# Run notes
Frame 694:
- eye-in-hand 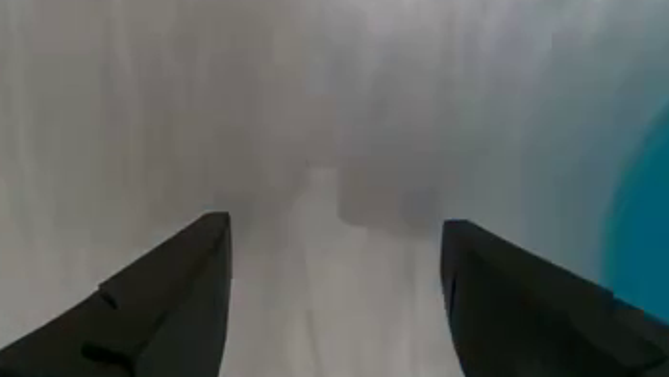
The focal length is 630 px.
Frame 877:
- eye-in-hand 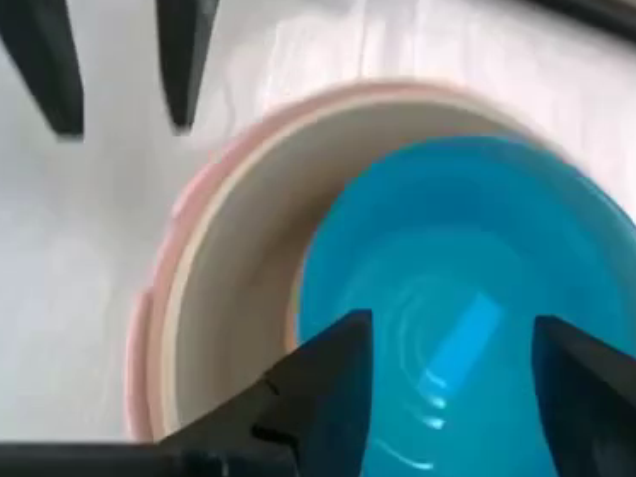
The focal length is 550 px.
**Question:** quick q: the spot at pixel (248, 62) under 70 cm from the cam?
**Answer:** Yes.

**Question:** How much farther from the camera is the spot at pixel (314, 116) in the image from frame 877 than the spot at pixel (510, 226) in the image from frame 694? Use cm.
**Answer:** 7.3 cm.

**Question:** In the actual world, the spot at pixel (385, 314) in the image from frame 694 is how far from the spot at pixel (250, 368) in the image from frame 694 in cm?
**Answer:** 2.6 cm.

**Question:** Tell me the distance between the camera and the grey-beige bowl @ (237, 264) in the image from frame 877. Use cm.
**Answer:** 19.2 cm.

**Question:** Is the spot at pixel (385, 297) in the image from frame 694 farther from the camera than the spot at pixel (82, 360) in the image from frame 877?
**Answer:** No.

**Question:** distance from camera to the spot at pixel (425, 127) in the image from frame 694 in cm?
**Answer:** 10.3 cm.

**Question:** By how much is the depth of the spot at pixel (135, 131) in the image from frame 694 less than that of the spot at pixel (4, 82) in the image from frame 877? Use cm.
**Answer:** 15.7 cm.

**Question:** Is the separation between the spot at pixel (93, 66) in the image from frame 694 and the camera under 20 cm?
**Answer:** Yes.

